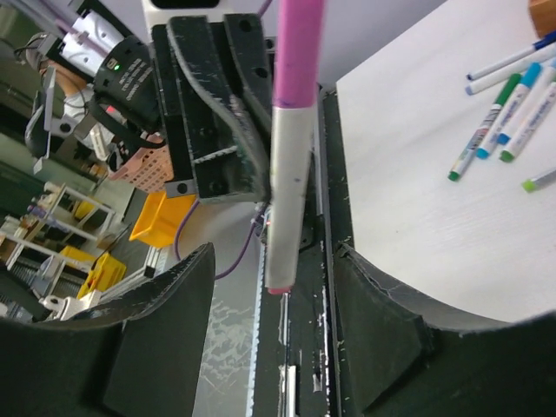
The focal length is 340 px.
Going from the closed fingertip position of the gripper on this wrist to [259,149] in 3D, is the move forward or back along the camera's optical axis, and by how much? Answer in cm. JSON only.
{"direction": "back", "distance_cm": 2.1}

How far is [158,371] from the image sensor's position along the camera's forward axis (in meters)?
0.08

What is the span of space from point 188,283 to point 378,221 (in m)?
0.36

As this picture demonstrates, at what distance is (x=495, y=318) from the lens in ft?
0.94

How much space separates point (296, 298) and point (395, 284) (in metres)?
0.37

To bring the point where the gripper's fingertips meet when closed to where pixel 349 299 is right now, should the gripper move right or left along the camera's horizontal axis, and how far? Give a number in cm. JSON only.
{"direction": "right", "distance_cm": 2.7}

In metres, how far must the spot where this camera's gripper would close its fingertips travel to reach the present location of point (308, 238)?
0.34

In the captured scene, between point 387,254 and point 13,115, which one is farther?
point 13,115

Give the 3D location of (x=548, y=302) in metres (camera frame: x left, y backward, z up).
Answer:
(-0.215, -0.267, -0.074)

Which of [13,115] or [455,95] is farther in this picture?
[13,115]

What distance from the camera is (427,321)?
0.222ft

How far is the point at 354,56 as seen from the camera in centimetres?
67.6

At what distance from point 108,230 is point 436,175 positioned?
453.9cm

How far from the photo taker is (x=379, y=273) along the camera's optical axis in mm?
107

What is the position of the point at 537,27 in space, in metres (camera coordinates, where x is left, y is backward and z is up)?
(-0.293, -0.380, 0.206)

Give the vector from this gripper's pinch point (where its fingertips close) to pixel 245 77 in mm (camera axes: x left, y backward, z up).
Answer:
(14, -14, 81)

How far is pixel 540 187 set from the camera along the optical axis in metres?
0.31

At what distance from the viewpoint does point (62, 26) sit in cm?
38.1

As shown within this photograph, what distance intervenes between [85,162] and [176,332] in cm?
590.7

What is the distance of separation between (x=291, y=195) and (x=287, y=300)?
0.36 m

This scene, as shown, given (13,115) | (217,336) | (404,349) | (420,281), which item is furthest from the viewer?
(13,115)

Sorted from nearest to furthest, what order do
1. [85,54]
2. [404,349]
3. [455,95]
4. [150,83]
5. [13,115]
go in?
[404,349]
[150,83]
[85,54]
[455,95]
[13,115]

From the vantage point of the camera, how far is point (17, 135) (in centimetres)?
449.0

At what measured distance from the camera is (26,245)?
128.95 inches

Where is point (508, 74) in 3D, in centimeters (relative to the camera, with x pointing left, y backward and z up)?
(-27.0, -39.3, 15.8)

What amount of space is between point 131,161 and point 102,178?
4.94 m

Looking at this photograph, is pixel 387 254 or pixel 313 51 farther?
pixel 387 254
